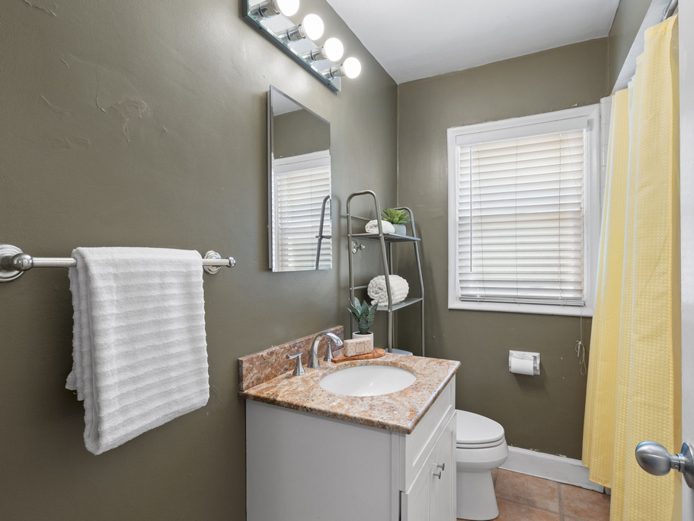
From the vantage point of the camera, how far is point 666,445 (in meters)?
1.06

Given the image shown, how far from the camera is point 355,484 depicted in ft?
3.29

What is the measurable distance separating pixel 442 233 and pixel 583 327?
3.04 feet

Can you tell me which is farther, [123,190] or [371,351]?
[371,351]

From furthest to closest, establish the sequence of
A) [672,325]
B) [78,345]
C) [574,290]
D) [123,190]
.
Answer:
[574,290] → [672,325] → [123,190] → [78,345]

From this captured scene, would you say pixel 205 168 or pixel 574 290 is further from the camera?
pixel 574 290

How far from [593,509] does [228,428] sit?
1.81 metres

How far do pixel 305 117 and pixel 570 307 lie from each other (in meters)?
1.68

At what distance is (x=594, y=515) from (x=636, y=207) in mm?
1489

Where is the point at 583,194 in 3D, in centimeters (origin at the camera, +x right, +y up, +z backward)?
(127, 35, -195)

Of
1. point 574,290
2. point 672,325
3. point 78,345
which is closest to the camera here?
point 78,345

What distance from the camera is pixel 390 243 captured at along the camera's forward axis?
2243mm

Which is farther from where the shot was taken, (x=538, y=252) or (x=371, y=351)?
(x=538, y=252)

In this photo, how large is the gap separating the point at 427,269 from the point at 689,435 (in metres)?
1.80

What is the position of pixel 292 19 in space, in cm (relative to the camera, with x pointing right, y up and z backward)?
(-21, 94, -147)

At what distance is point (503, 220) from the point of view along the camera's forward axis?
2.14 meters

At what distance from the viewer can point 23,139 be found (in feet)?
2.38

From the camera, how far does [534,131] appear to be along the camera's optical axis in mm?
2048

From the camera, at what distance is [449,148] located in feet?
7.39

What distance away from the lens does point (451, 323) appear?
226 centimetres

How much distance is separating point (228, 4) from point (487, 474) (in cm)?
214

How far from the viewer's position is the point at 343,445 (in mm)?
1018

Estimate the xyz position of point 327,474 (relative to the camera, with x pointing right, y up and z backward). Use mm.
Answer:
(-51, -593, -1041)
